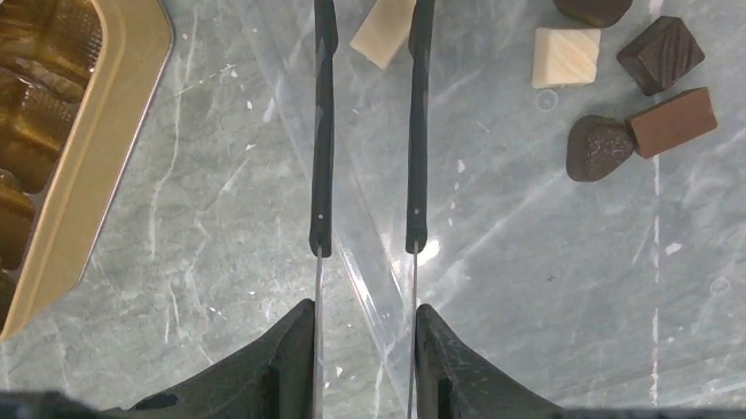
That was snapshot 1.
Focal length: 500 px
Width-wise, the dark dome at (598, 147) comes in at 3.1 cm.
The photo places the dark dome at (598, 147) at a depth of 23.4 cm.
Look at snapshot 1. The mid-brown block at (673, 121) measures 2.2 cm across.
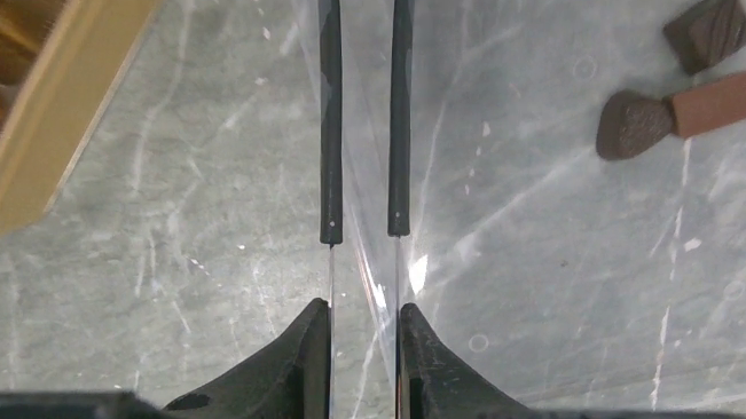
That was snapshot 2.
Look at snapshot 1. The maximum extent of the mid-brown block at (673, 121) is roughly 3.7 cm.
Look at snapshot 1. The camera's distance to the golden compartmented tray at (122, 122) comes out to 22.9 cm.
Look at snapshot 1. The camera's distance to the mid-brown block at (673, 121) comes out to 22.8 cm.
